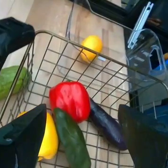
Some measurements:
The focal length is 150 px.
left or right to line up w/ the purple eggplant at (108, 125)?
right
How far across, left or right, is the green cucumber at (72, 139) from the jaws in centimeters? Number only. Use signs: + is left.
0.5
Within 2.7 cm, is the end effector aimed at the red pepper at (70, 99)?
no
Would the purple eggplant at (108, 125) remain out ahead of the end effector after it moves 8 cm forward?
yes
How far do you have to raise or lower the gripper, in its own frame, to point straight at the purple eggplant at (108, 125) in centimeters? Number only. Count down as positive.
13.6
